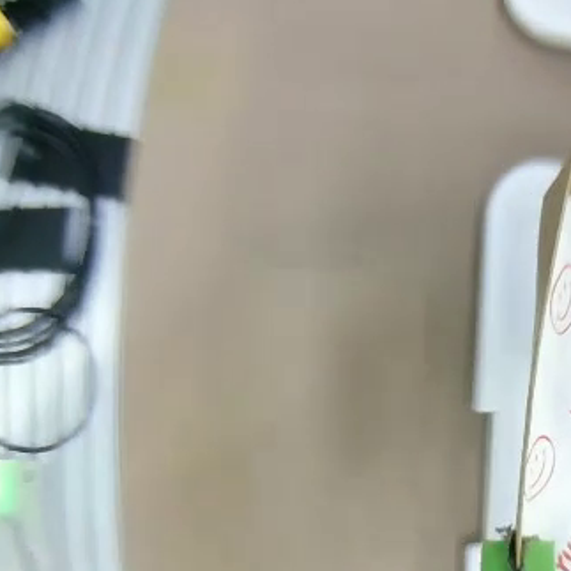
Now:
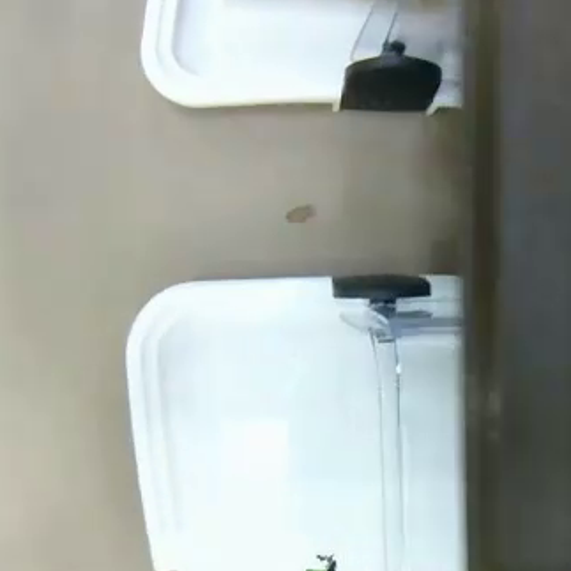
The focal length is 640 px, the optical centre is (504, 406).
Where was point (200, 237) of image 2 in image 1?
[531, 140]
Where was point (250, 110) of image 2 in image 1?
[568, 57]
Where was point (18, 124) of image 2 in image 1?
[370, 14]
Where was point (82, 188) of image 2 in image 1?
[433, 79]
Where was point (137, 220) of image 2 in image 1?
[480, 115]
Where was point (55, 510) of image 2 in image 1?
[363, 356]
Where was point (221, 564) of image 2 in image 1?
[520, 415]
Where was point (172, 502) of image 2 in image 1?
[502, 346]
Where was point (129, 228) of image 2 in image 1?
[474, 120]
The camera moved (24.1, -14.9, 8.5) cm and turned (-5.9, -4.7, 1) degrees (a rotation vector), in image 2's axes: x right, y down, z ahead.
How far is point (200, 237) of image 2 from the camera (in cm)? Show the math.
Same point in image 1: (531, 140)
Lens distortion: too large to triangulate
Depth by eye ≈ 35.5 cm
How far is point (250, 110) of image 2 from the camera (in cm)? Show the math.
Same point in image 1: (568, 57)
Lens distortion: too large to triangulate
Depth by eye ≈ 34.6 cm
